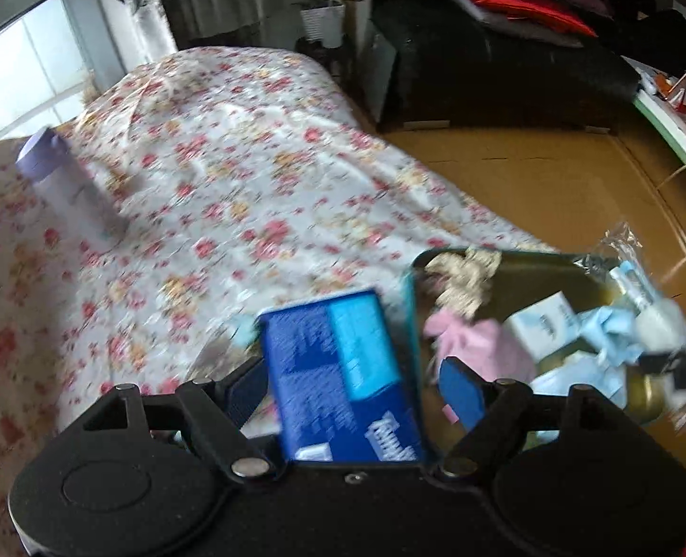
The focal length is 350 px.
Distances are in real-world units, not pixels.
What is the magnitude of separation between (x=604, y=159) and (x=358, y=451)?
1.366 m

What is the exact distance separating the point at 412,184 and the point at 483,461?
0.416m

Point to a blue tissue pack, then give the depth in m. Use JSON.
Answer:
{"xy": [344, 375], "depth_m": 0.242}

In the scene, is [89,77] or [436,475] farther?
[89,77]

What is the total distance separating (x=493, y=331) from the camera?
26.7 centimetres

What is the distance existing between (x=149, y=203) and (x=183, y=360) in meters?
0.233

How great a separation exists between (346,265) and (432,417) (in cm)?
16.8

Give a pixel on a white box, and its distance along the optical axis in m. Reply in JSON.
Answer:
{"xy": [543, 323], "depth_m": 0.295}

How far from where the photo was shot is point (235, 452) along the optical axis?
0.210ft

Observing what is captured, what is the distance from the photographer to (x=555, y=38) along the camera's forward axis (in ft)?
2.370

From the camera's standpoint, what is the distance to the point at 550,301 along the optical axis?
1.011 ft

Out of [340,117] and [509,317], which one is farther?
[340,117]

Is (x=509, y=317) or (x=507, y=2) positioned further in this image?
(x=507, y=2)

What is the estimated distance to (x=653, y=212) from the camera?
0.874m

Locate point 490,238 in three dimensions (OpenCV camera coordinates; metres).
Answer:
(0.187, -0.051, 0.420)

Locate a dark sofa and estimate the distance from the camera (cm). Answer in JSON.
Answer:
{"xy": [495, 67], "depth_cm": 82.2}

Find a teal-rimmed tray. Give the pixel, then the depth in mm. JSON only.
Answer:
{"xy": [533, 256], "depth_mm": 346}

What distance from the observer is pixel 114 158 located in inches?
18.19

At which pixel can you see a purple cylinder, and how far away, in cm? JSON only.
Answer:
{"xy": [64, 181], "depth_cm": 29.0}

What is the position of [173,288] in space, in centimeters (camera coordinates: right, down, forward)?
(-18.4, 1.0, 35.4)

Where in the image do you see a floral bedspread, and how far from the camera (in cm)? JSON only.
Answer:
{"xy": [239, 181], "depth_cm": 42.4}

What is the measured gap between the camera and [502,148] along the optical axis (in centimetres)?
100.8

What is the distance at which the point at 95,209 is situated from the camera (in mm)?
345
